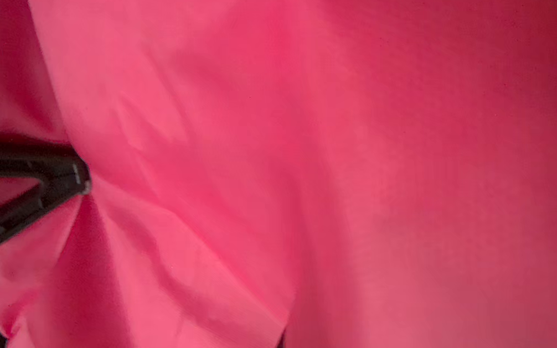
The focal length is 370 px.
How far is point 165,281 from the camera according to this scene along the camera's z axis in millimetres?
143

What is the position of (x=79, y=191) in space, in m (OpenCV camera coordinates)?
(-0.083, 0.005, 0.173)

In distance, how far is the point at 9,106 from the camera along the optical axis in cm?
16.4

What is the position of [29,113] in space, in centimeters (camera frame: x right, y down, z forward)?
(-10.1, -2.4, 16.7)

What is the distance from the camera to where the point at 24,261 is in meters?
0.190

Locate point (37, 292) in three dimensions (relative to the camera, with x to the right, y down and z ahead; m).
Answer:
(-0.105, 0.048, 0.188)

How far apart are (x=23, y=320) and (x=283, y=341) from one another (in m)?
0.158

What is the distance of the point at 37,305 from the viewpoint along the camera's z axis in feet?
0.598

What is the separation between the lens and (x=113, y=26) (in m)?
0.092

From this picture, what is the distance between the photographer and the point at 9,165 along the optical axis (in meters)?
0.158

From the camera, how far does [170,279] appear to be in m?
0.142

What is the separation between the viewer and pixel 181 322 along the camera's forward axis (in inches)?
5.55

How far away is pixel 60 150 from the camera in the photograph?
0.165 metres
